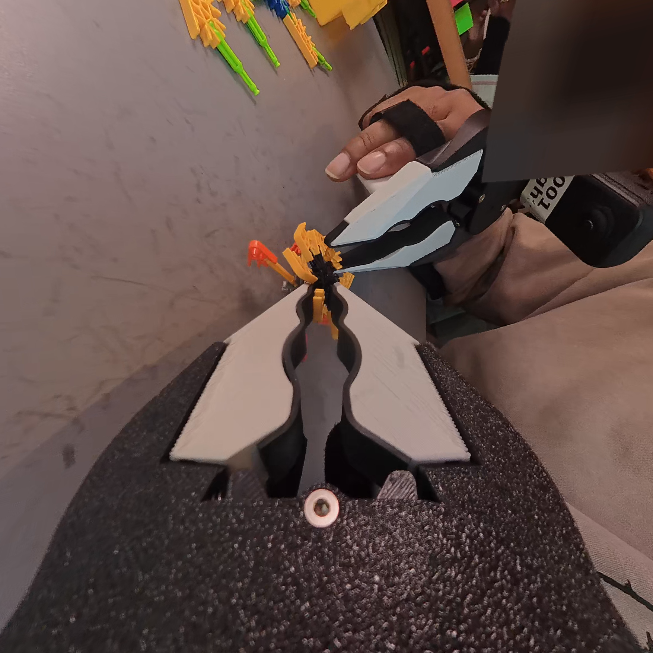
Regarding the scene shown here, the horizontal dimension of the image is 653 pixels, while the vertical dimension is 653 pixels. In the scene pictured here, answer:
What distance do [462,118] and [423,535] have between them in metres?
0.224

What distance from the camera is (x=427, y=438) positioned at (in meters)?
0.069

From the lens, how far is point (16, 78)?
0.088 m

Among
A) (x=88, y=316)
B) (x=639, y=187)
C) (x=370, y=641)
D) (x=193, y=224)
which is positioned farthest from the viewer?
(x=639, y=187)

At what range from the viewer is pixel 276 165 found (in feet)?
0.614

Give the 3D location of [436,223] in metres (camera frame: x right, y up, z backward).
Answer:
(0.072, 0.068, -0.196)

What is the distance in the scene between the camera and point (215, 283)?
0.132 metres

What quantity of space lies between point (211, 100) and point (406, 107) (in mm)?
109

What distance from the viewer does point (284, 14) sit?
8.97 inches

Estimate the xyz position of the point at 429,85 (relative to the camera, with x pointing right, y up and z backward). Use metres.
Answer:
(0.074, 0.174, -0.211)

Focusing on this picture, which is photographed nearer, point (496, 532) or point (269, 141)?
point (496, 532)

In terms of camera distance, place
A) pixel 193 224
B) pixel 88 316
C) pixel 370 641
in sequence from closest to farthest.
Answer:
pixel 370 641 < pixel 88 316 < pixel 193 224

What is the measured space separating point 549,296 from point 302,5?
0.388m

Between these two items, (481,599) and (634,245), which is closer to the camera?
(481,599)

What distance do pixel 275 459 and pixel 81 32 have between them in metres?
0.162

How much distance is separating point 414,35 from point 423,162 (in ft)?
2.586

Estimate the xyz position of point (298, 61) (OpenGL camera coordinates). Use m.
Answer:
(-0.023, 0.217, -0.240)

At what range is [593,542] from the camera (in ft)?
0.629

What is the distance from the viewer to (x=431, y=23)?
57.3 centimetres

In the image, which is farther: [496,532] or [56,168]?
[56,168]

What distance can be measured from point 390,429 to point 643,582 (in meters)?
0.230

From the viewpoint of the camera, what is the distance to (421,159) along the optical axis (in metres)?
0.158

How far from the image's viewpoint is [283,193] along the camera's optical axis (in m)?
0.188
